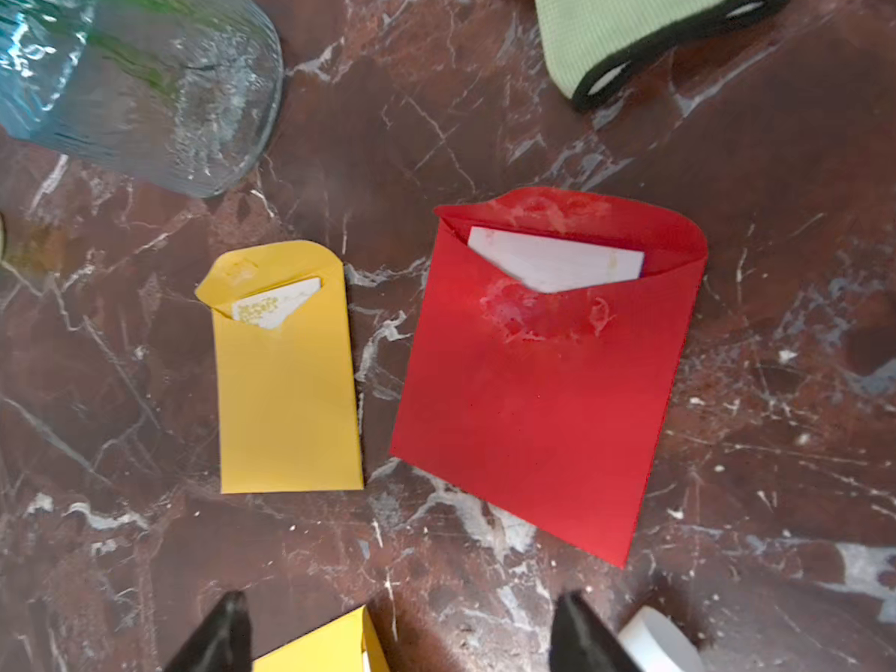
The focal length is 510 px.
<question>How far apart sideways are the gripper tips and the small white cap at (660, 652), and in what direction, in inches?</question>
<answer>3.3in to the right</answer>
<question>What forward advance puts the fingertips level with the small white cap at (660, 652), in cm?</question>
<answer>Approximately 3.8cm</answer>
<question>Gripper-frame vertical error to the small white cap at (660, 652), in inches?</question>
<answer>2.8in down</answer>
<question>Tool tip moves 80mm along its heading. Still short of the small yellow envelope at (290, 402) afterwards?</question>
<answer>Yes</answer>
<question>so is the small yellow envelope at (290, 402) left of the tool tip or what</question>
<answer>Yes</answer>
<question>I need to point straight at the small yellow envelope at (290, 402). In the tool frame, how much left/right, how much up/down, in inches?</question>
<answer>2.4in to the left, 3.0in down</answer>
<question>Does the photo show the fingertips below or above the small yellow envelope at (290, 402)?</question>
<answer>Below</answer>
